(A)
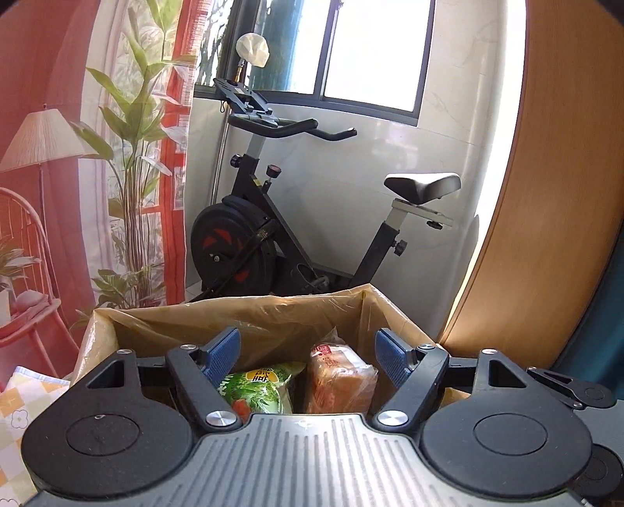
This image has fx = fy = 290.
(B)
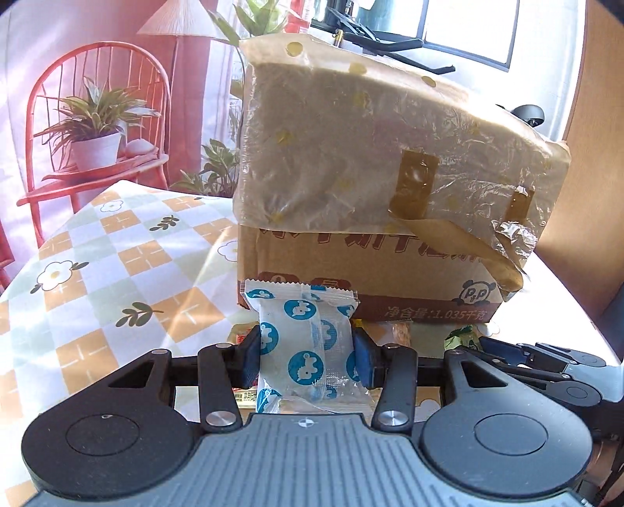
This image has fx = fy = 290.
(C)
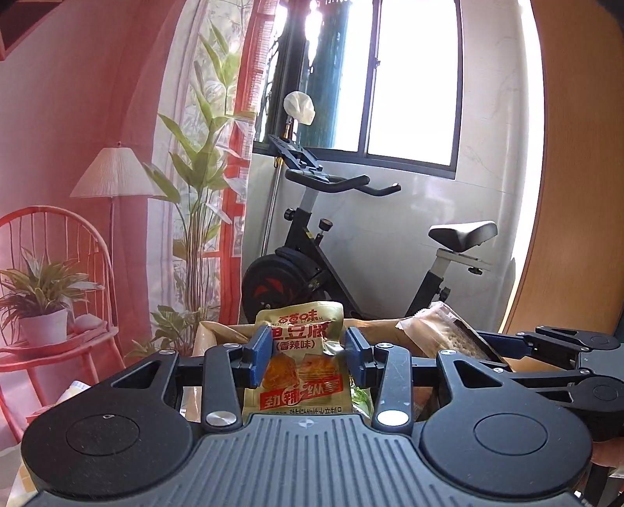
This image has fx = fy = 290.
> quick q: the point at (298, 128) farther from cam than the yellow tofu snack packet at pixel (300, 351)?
Yes.
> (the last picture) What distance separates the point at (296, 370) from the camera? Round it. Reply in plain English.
From the lens, the point at (296, 370) is about 14 centimeters away.
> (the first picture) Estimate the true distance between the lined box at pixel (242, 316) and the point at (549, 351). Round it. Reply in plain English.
The real-world distance between the lined box at pixel (242, 316) and the point at (549, 351) is approximately 64 centimeters.
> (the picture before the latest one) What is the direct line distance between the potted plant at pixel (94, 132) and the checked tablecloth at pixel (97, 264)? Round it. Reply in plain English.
The potted plant at pixel (94, 132) and the checked tablecloth at pixel (97, 264) sit about 49 centimeters from each other.
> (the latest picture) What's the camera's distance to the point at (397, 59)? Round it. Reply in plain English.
The picture puts the point at (397, 59) at a depth of 119 centimeters.
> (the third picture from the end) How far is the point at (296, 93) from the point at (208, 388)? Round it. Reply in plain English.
In the real scene, the point at (296, 93) and the point at (208, 388) are separated by 146 centimeters, point to point.
